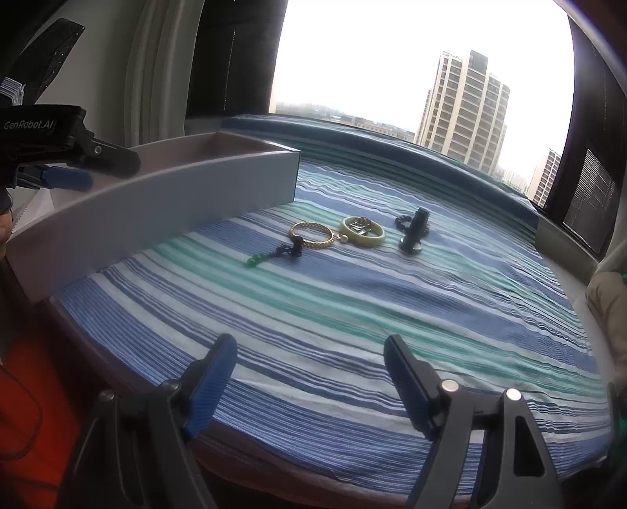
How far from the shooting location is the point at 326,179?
576 millimetres

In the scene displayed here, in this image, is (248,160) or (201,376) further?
(248,160)

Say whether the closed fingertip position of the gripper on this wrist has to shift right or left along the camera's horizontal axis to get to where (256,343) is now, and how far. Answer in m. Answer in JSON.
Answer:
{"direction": "left", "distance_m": 0.048}

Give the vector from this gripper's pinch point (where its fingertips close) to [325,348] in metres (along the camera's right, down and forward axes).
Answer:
(0.012, 0.033, 0.076)

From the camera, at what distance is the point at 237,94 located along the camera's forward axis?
2.529ft

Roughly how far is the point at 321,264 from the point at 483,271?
0.31 metres

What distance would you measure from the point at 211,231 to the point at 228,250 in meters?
0.05

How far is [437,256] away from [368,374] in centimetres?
26.9

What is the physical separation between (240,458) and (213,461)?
0.85 inches

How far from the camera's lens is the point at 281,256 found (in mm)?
302

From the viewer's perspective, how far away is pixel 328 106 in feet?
2.48

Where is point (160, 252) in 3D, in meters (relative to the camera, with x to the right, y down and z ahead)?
(-0.193, -0.022, 0.267)

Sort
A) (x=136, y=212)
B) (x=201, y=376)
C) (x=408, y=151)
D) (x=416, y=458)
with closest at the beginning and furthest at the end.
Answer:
(x=201, y=376), (x=416, y=458), (x=136, y=212), (x=408, y=151)

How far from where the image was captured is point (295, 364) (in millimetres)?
188

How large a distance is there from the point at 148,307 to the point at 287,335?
0.476ft

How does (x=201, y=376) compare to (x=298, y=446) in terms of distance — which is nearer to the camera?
(x=201, y=376)

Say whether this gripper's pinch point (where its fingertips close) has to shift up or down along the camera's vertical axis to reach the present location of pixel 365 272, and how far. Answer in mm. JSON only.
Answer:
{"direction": "up", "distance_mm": 33}

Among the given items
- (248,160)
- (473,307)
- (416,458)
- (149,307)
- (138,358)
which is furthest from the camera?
(248,160)

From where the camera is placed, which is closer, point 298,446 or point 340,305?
point 298,446

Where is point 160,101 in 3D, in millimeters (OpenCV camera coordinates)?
(-563, -638, 608)

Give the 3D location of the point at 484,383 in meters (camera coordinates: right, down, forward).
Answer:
(0.183, 0.119, 0.183)

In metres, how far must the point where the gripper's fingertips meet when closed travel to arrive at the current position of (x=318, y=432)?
0.08

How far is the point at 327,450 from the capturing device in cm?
13.3

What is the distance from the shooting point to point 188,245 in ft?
0.94

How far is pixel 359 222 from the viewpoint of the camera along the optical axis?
0.39m

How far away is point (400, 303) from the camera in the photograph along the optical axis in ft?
0.87

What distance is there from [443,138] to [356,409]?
0.92 meters
